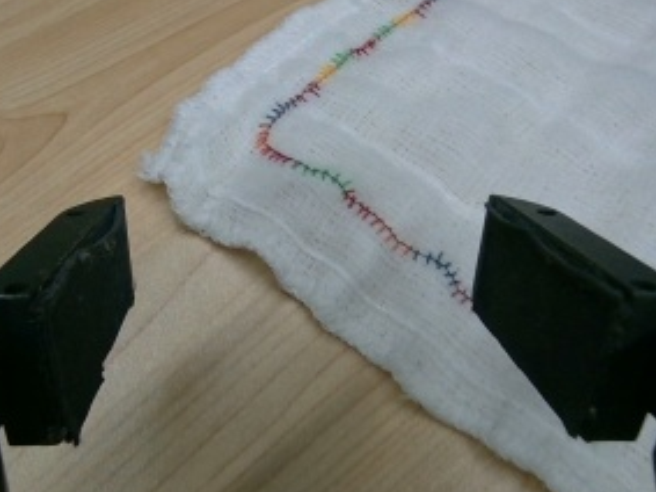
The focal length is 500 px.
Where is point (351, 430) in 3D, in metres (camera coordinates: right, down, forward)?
(0.005, 0.042, 0.116)

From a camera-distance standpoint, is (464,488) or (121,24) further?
(121,24)

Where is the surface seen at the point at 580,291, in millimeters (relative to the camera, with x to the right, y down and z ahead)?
(37, 7, 78)

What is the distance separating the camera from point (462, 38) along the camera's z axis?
0.185m

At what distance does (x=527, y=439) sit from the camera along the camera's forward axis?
120 mm

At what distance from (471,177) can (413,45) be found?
58 millimetres

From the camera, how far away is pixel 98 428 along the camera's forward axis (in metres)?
0.109

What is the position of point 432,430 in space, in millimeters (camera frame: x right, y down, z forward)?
(23, 42, 119)

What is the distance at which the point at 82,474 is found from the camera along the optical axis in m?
0.104

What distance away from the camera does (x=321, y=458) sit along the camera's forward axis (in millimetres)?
113

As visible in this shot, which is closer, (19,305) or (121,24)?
(19,305)

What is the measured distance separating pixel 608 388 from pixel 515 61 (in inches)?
5.40

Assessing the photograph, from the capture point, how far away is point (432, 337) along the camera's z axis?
0.129 meters

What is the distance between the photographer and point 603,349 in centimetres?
7.5

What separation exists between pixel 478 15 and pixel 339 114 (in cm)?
7.5

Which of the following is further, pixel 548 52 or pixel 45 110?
pixel 548 52

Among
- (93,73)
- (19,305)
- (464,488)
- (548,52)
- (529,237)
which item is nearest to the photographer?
(19,305)

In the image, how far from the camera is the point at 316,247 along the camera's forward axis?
0.450 ft

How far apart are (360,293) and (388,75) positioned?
0.081 m

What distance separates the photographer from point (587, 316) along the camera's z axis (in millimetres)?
77

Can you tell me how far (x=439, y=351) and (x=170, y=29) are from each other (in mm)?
140

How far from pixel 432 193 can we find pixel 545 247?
0.222 ft

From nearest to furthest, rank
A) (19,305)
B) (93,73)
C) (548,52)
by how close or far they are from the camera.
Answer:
(19,305), (93,73), (548,52)
